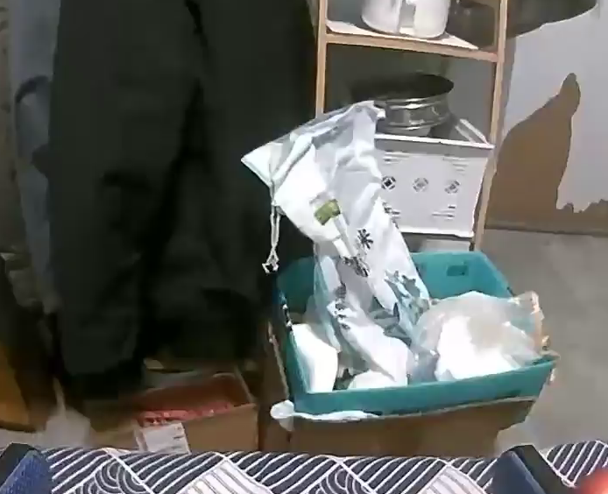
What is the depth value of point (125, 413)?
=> Roughly 0.828 metres.
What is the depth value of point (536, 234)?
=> Roughly 1.803 metres.
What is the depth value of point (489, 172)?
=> Roughly 0.835 metres.
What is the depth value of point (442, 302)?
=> Roughly 0.665 metres.
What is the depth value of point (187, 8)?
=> Roughly 0.565 metres.
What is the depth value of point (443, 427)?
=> Roughly 0.651 metres.
